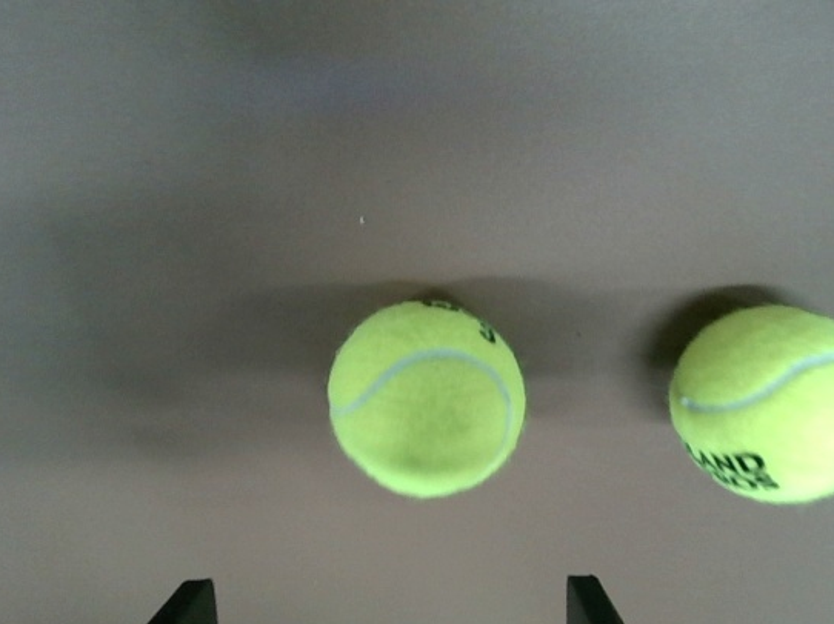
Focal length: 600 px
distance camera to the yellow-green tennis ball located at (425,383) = 17.6 centimeters
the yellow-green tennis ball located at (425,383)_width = 6.4 centimeters
